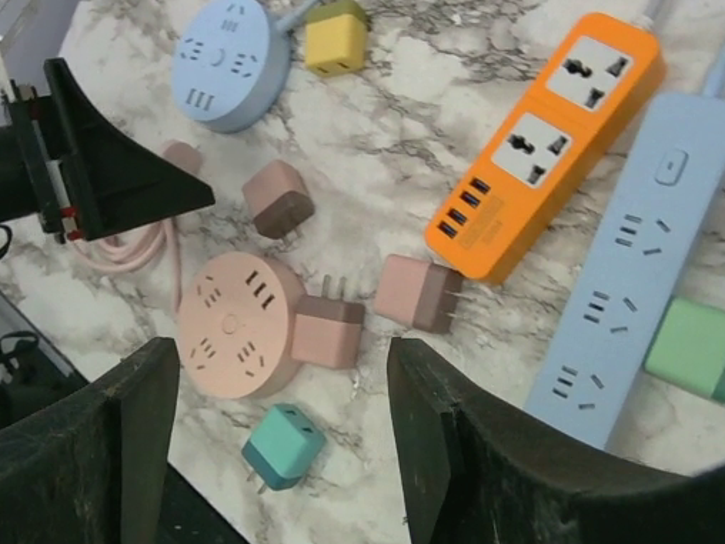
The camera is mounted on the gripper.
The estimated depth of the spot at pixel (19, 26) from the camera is 34.2 cm.
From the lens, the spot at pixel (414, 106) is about 43.0 cm away.
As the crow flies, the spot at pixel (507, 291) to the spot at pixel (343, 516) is 18.4 cm.
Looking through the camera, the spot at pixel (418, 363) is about 12.2 cm away.
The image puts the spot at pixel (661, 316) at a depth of 31.1 cm.
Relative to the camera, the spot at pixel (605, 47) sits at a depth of 34.0 cm.
